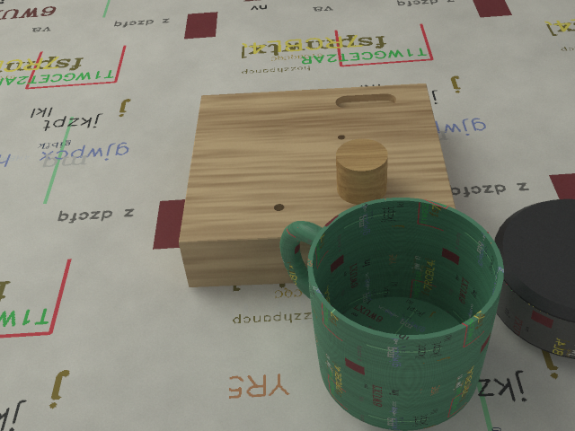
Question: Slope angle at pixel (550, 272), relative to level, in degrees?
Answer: 0

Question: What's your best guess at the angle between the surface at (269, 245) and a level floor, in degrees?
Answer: 90

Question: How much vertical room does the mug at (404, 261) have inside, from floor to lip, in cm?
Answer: 6.6

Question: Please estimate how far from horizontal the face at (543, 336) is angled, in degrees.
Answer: 90

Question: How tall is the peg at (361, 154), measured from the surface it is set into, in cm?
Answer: 2.4

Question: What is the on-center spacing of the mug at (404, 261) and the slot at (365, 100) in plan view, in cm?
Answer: 17.3

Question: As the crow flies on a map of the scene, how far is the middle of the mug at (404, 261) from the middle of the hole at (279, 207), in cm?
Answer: 9.6

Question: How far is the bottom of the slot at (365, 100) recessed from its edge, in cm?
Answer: 0.5

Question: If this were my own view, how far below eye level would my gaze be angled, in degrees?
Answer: 43

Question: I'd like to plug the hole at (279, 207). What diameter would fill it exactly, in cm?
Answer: 0.6

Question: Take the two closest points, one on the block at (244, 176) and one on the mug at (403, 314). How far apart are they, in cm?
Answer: 0.8

